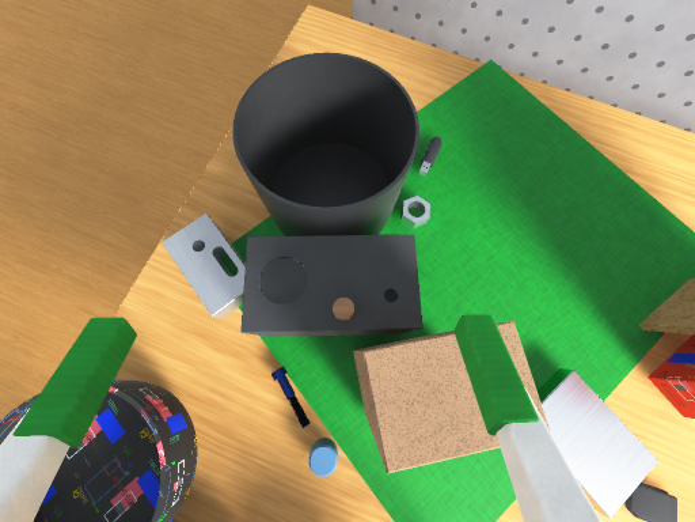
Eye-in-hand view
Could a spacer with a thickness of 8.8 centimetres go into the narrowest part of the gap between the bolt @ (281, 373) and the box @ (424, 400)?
No
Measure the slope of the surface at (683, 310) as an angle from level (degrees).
80
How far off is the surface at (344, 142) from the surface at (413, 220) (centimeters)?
11.3
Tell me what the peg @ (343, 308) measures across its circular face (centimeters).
1.4
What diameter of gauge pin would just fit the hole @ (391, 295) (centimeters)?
1.0
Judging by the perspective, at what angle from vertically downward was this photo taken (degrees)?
16
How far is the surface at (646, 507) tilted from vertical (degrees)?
89
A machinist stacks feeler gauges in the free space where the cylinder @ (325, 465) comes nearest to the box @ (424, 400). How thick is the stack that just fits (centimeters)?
3.4
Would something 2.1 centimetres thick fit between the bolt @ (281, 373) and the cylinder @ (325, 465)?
No
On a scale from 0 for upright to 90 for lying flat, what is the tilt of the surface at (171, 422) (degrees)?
2
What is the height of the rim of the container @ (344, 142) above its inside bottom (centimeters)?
10.1
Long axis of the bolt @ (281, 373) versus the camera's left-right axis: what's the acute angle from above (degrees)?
58
